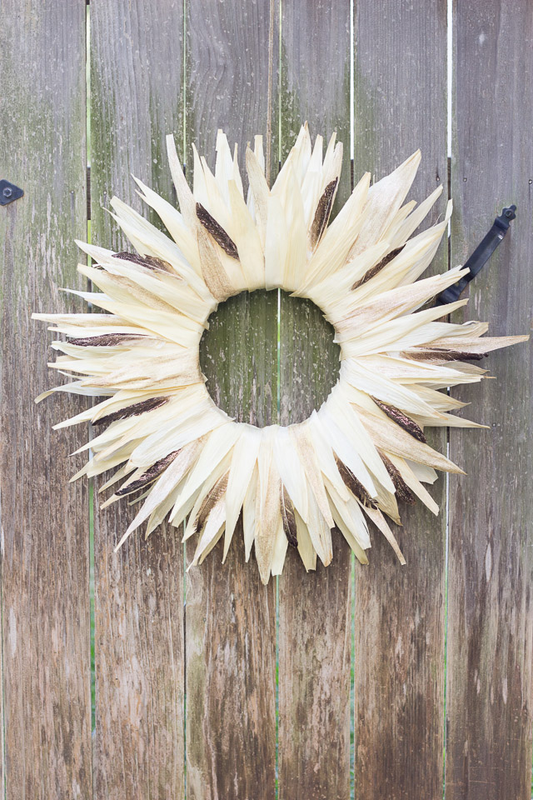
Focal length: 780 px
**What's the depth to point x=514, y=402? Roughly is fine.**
around 1.19 metres

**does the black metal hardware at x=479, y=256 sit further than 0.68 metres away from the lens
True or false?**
true

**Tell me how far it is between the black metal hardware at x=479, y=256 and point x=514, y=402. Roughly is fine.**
around 0.23 metres

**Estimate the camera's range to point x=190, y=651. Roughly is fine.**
around 1.20 metres

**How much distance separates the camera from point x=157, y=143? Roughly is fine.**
around 1.15 metres

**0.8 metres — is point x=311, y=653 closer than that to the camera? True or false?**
false

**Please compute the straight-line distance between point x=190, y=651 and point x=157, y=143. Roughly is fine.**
around 0.77 metres

